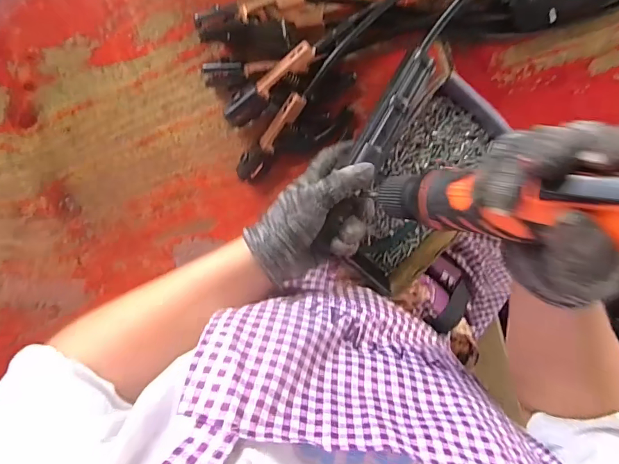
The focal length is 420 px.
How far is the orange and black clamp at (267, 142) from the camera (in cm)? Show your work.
Endpoints: (306, 97), (240, 179)
True size ≈ 10.7 cm
Size in pixels = sqrt((306 - 240)^2 + (179 - 97)^2) = 105 px
Distance = focal length * true size / size in pixels = 420 * 10.7 / 105 = 42.8 cm
